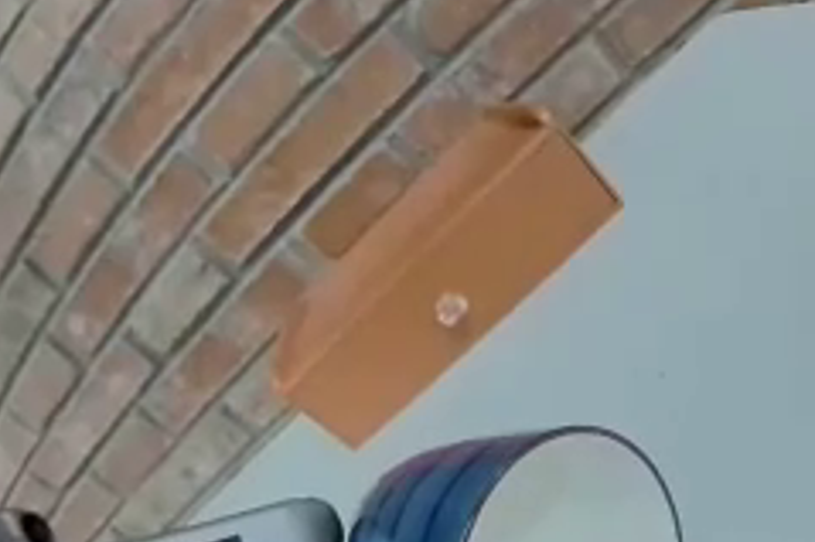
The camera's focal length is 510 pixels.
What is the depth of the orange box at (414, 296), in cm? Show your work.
Actual size ≈ 23.5 cm
Endpoints: (300, 411), (570, 141)
Size in pixels = √((570 - 300)² + (411 - 141)²) = 382 px
Depth = focal length · actual size / size in pixels = 510 · 23.5 / 382 = 31.4 cm
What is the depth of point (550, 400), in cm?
23.7
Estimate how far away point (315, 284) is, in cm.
44.1
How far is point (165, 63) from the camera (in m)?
0.361
